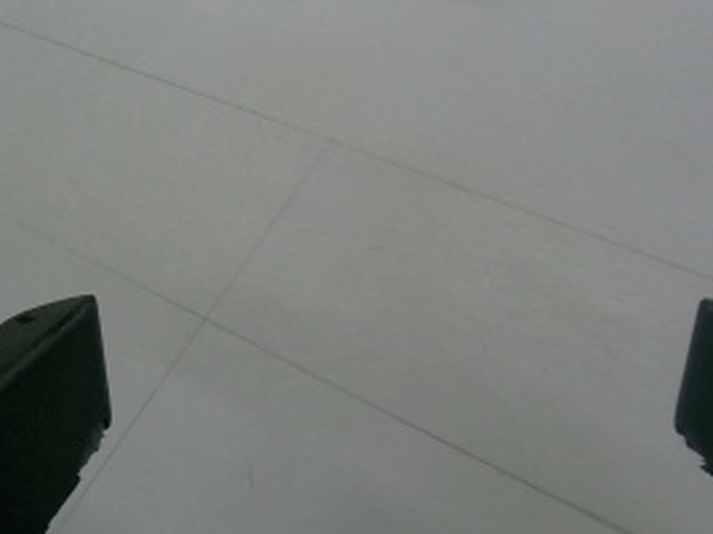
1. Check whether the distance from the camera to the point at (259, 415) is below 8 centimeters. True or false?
False.
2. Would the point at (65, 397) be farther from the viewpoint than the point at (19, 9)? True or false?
False.
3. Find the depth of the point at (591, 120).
24.2 centimeters.
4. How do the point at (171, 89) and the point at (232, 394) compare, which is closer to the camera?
The point at (232, 394).
